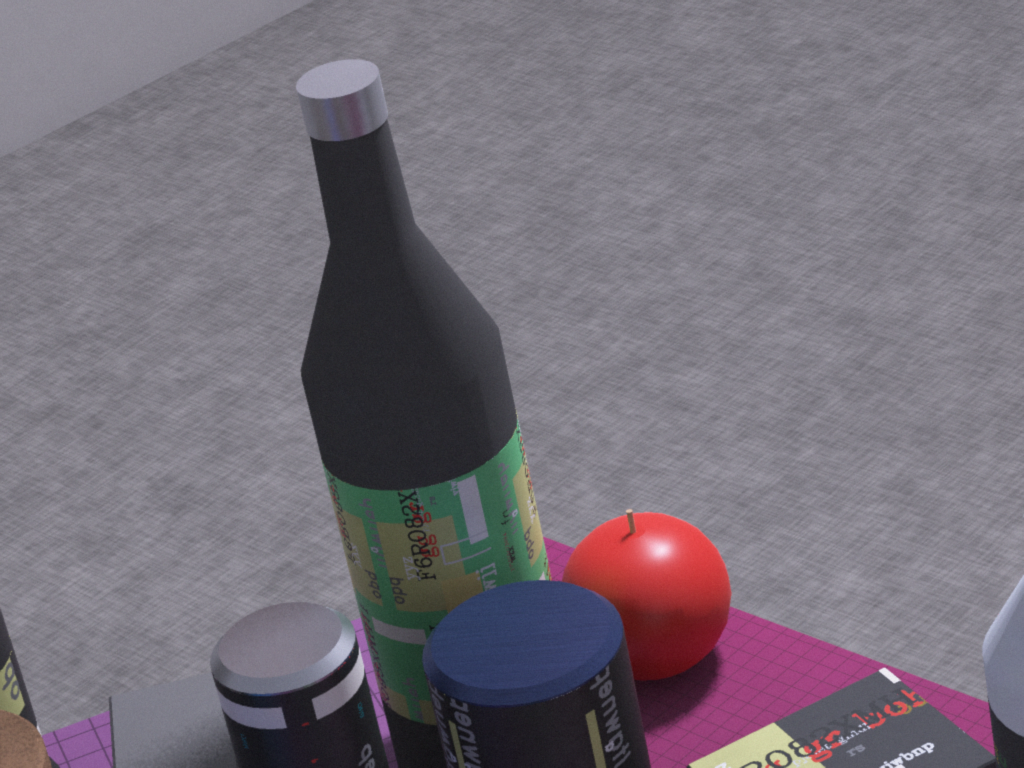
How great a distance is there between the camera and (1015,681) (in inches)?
41.72

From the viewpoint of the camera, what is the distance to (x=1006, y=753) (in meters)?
1.082

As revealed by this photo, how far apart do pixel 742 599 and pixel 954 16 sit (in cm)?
115.5

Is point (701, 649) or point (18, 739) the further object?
point (701, 649)

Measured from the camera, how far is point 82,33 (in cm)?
392.0

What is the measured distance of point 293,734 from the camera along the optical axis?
3.710 ft

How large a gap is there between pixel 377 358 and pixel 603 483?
1887mm

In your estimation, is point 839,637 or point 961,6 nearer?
point 839,637

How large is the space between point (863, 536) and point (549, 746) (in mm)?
1774

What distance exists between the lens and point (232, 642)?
114.6 cm

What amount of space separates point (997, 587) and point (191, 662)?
728 millimetres

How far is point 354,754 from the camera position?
1.146 metres

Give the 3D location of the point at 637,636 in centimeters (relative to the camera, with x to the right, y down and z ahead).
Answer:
(5.0, 10.0, 127.2)

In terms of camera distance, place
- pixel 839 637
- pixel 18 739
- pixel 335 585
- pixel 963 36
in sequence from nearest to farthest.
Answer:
pixel 18 739 < pixel 839 637 < pixel 335 585 < pixel 963 36

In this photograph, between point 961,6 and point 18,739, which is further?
point 961,6

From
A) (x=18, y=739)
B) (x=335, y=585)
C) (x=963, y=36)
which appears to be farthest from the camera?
(x=963, y=36)

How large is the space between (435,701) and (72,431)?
2.189 meters

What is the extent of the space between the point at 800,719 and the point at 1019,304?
2.009 metres

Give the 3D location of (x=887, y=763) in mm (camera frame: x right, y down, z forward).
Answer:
(140, 141, 1191)

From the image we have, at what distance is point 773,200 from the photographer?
136.08 inches

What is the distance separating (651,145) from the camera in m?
3.618

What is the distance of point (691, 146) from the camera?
11.805ft

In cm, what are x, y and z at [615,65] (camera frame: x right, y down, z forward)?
(12.3, -37.9, 381.1)
